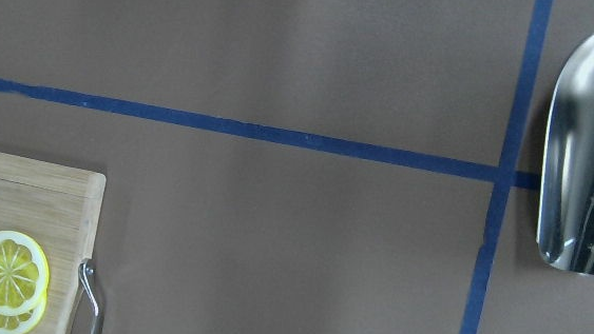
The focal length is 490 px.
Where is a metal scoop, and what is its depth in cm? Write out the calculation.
Location: (567, 189)
Opposite edges: (565, 65), (565, 269)
Apparent size = 269 − 65 = 204 px
True size ≈ 11.6 cm
Depth = focal length × true size / apparent size = 490 × 11.6 / 204 = 27.9 cm
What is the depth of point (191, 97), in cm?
33.3
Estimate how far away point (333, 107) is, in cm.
31.6
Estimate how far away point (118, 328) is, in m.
0.344
